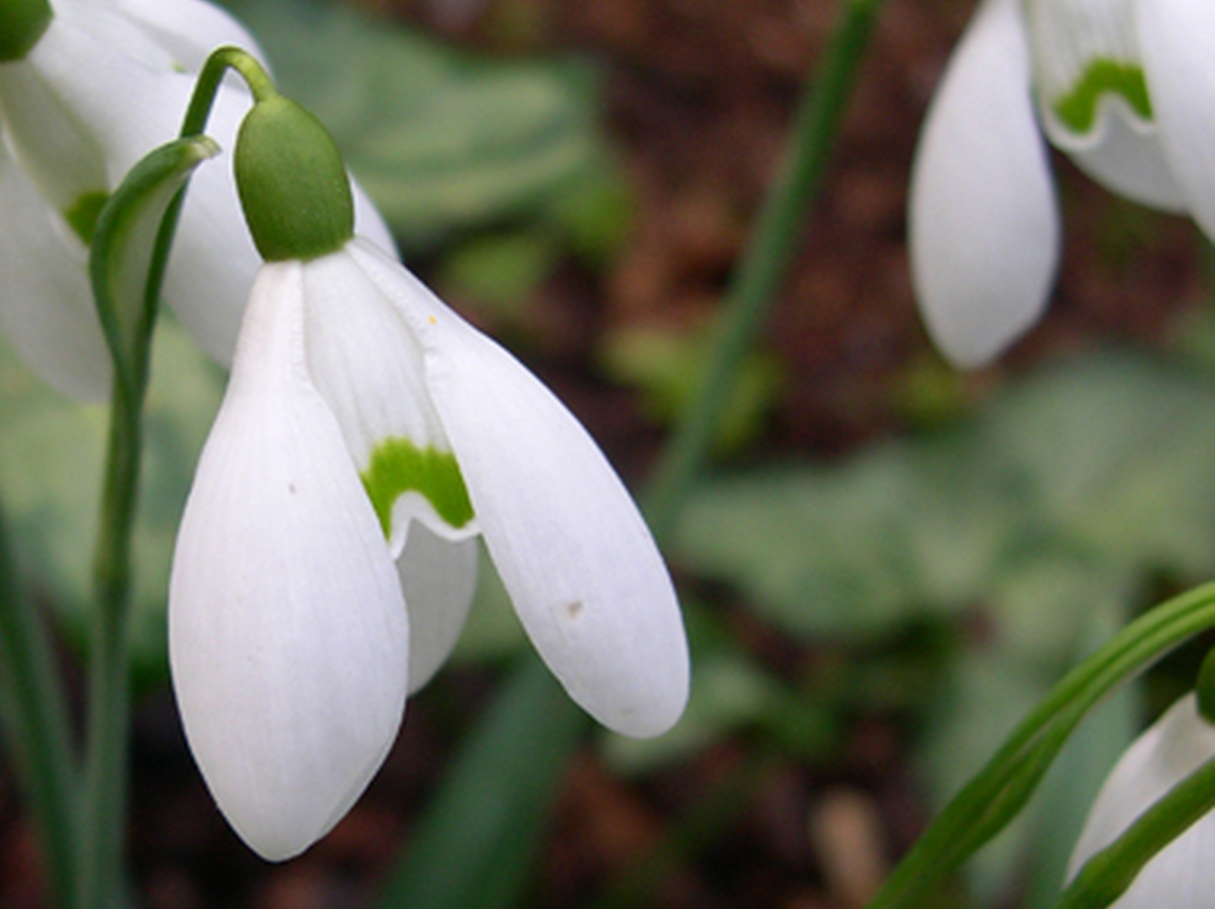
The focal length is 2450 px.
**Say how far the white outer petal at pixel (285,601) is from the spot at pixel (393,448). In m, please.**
0.012 metres

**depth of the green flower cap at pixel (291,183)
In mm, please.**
129 millimetres

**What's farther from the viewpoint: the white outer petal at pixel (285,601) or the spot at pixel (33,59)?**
the spot at pixel (33,59)

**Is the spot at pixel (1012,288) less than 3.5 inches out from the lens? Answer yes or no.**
no

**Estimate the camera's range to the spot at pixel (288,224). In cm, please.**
12.9 centimetres

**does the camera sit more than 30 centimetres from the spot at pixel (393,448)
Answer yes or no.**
no

